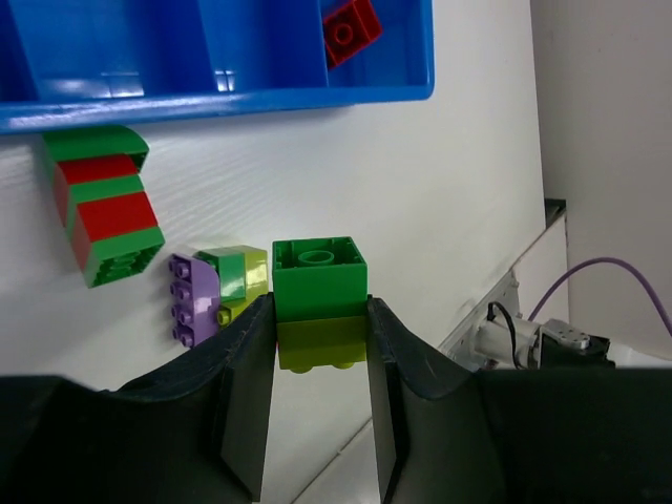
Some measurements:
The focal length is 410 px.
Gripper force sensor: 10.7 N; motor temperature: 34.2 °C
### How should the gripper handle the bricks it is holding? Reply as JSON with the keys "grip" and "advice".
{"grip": "firm but not crushing", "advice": "Keep the bricks level and move slowly so they don't slip or come apart."}

### Depth reading at the yellow-green brick seen at (320, 344)?
14.6 centimetres

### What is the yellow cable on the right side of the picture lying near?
The cable there is purple, not yellow; it's near some pale equipment with a black part.

### The tray seen at (210, 105) and the worktop seen at (420, 189): which is further from the camera?
The worktop

### Hey, which is nearer the camera, the point at (239, 426) or the point at (385, 181)?
The point at (239, 426)

### How far is the point at (371, 224) from me, looking through this camera?
41.2 centimetres

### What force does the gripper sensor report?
The gripper force sensor reports 10.7 N.

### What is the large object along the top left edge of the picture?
It is a blue tray divided into compartments.

